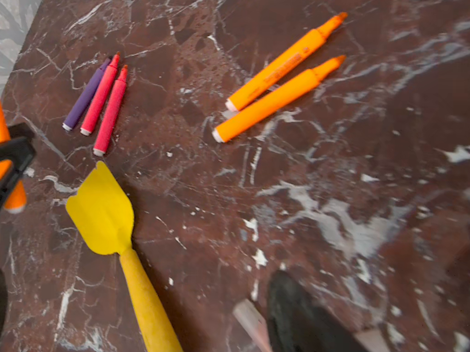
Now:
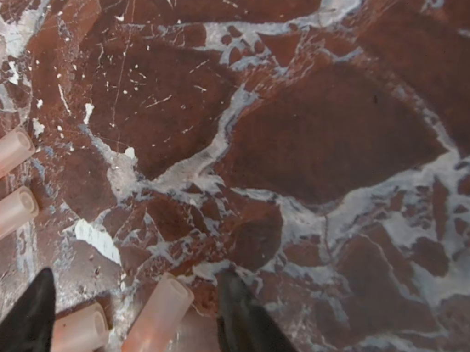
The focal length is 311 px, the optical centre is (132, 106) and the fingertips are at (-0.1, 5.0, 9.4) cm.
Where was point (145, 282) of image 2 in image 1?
out of view
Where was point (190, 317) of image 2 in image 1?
out of view
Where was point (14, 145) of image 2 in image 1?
[379, 349]
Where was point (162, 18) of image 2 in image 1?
out of view
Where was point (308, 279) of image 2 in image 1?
out of view
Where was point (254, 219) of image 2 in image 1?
out of view
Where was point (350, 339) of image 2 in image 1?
out of view
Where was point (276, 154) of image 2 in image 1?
out of view
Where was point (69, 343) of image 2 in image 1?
out of view
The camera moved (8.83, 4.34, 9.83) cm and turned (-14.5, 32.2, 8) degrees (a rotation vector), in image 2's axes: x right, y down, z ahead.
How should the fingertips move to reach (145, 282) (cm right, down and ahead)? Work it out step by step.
Same point in image 1: out of view, so can't triangulate
Depth: about 14.3 cm
Right of the camera: about 0.6 cm
Down from the camera: about 7.6 cm
Offset = (right, down, depth) - fingertips = (0.6, 7.6, 14.3) - (-0.1, 5.0, 9.4) = (0.7, 2.6, 4.9) cm
Is that point where the fingertips would close? no
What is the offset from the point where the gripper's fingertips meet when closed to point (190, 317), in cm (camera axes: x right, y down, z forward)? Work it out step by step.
Same point in image 1: out of view, so can't triangulate
Depth: about 13.8 cm
Right of the camera: about 2.6 cm
Down from the camera: about 8.8 cm
Offset = (right, down, depth) - fingertips = (2.6, 8.8, 13.8) - (-0.1, 5.0, 9.4) = (2.7, 3.8, 4.4) cm
Is that point where the fingertips would close? no
